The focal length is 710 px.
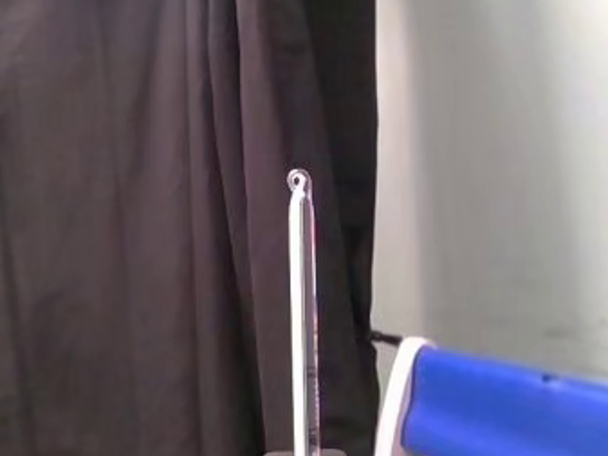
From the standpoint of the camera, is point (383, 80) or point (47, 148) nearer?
point (47, 148)

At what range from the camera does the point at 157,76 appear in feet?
3.791

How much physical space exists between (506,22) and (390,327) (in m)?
0.622

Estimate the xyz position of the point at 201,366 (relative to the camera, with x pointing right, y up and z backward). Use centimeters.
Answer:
(-15.0, -20.1, -102.5)

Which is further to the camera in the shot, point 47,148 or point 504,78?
point 47,148

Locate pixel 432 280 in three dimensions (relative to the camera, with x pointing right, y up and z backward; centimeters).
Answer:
(21.6, -8.8, -122.5)

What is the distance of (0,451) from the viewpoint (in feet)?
3.628

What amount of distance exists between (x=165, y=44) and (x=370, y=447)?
70.6 centimetres

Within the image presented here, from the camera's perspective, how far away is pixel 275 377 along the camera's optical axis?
897 mm

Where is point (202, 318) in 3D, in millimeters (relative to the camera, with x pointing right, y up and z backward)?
(-146, -130, -1021)

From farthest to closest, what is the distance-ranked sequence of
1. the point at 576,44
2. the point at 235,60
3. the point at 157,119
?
the point at 157,119 > the point at 235,60 > the point at 576,44

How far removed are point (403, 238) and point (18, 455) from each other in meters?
0.748

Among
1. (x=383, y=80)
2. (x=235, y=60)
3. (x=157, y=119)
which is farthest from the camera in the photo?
(x=383, y=80)

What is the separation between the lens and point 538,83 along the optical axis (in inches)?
37.02

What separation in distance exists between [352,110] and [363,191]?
0.139 metres

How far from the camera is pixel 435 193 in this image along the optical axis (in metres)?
1.196

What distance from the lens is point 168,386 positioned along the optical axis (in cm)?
112.6

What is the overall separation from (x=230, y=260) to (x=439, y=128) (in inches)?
16.33

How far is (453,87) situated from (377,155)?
255 millimetres

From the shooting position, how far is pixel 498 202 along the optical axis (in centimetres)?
104.2

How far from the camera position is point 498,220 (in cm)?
104.5

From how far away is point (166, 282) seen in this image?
1.133 meters

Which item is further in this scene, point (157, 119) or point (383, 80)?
point (383, 80)
